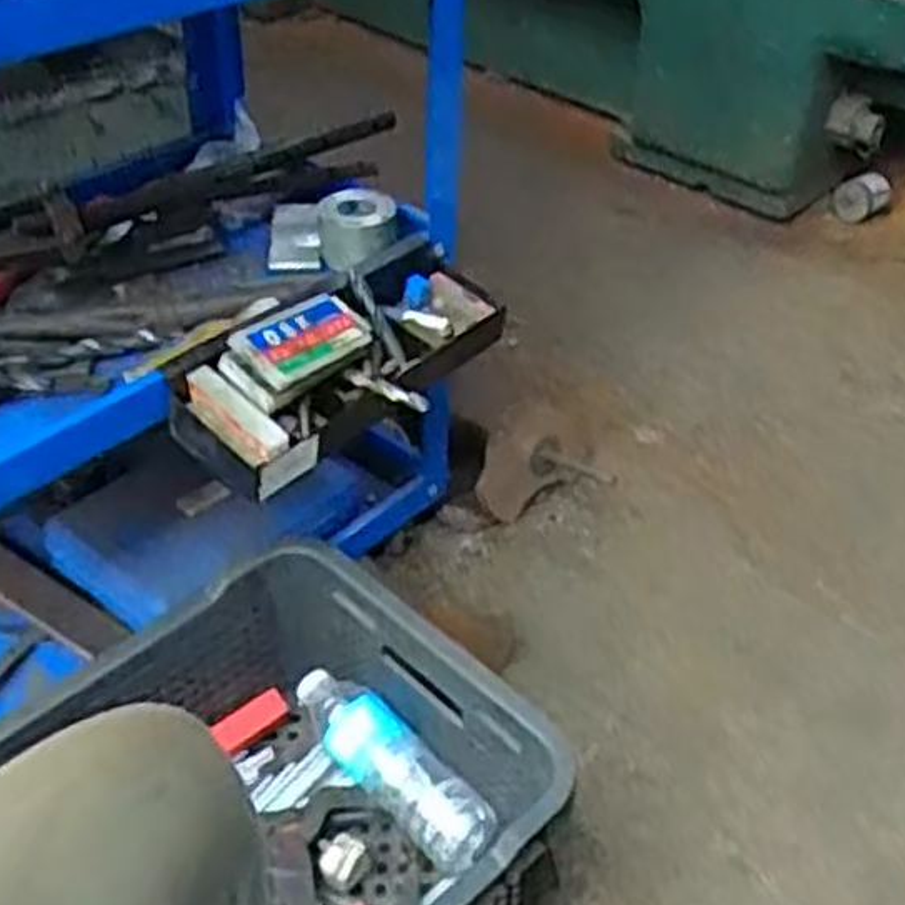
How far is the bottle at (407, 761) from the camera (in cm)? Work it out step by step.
Edge pixels: (306, 675), (480, 856)
Actual size ≈ 21.4 cm
Apparent size = √((480 - 306)² + (856 - 675)²) = 251 px
Focal length ≈ 1130 px
Distance = focal length · actual size / apparent size = 1130 · 21.4 / 251 = 96.3 cm
